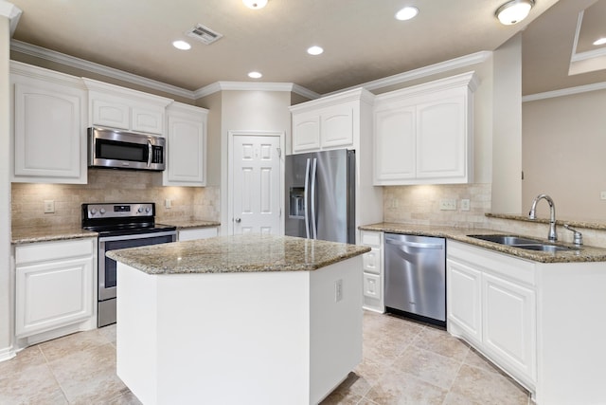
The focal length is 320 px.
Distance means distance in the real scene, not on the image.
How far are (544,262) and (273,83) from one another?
3.34m

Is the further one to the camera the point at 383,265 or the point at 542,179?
the point at 542,179

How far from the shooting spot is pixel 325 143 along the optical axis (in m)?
3.66

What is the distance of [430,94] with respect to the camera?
3.20 meters

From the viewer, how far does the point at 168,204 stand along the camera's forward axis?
4.14 metres

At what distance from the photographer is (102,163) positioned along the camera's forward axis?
314 centimetres

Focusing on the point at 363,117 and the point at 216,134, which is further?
the point at 216,134

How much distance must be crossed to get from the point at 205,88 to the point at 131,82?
2.85 ft

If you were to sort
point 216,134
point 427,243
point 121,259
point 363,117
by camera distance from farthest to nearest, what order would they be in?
point 216,134 > point 363,117 > point 427,243 > point 121,259

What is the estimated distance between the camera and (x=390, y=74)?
3.71 metres

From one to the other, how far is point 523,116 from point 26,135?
21.4 ft

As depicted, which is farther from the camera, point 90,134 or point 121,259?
point 90,134

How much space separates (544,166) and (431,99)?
318 centimetres

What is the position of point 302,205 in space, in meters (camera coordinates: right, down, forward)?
(-0.01, 0.03, 3.71)

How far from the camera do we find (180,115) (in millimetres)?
3904

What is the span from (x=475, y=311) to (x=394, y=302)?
891 millimetres

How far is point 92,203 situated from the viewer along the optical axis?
134 inches

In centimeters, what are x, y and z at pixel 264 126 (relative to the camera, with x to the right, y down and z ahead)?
(-49, -96, 403)

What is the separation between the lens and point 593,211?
4.67m

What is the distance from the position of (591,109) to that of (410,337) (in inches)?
180

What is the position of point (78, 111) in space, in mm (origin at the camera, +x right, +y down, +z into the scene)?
(-2151, -870, 3031)

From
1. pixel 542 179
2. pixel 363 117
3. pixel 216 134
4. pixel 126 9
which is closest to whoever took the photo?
pixel 126 9

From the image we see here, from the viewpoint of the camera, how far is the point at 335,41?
2928 mm
